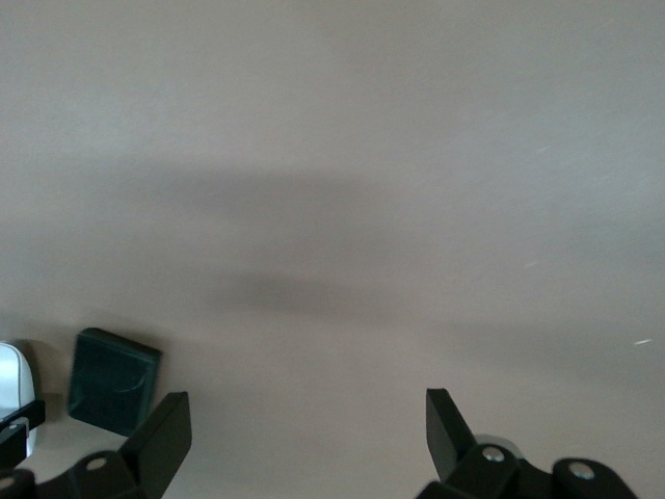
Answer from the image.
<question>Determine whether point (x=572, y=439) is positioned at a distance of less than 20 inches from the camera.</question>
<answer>yes</answer>
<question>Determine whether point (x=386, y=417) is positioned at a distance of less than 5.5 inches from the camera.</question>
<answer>no</answer>
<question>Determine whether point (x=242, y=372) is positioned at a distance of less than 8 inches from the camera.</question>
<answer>no</answer>
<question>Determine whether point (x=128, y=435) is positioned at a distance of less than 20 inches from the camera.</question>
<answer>yes</answer>
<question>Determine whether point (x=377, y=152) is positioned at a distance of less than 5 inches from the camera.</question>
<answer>no</answer>
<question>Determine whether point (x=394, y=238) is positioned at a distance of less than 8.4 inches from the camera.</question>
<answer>no</answer>
